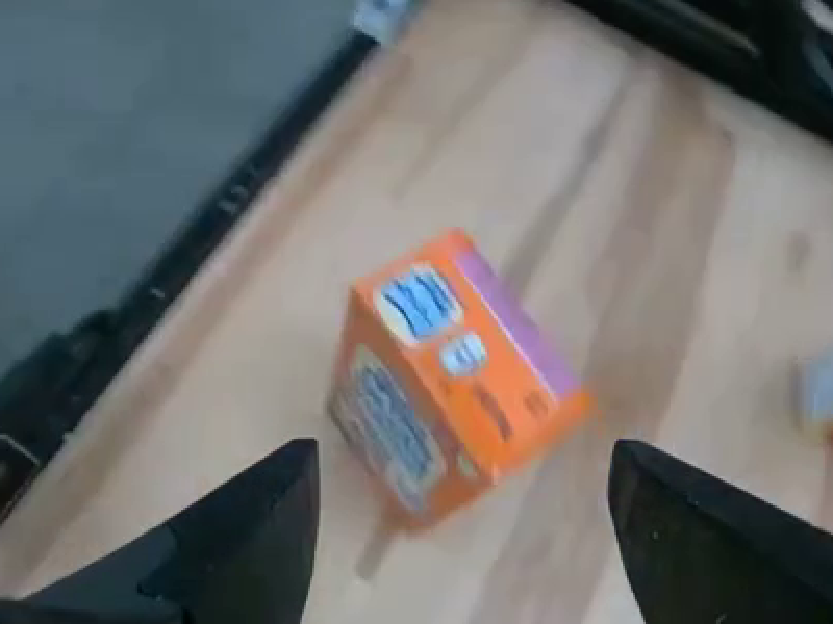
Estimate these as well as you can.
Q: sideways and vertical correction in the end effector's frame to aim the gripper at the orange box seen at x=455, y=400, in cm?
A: 0.4cm to the right, then 2.5cm down
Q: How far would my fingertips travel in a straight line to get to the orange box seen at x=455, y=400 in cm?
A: around 8.7cm
